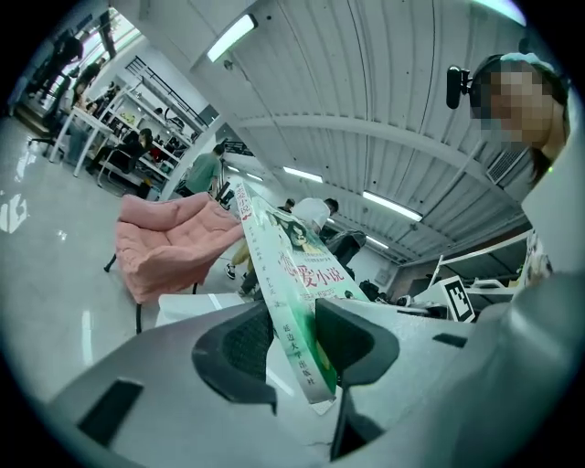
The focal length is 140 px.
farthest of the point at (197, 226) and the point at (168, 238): point at (197, 226)
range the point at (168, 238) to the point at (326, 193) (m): 4.47
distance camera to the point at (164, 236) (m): 0.78
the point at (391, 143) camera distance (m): 1.62
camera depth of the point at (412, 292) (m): 2.39
